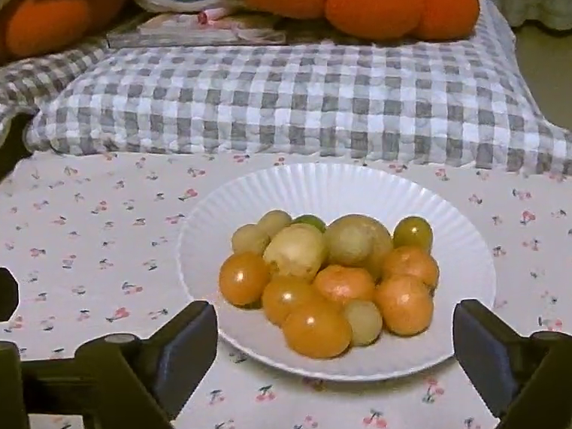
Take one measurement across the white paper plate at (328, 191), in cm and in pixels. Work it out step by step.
Physical size ~ 20.3 cm
Edge pixels: (180, 272), (494, 272)
Size in the image = 494 - 180 = 314 px
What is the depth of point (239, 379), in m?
0.321
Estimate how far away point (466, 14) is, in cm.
64.3
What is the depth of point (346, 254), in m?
0.361
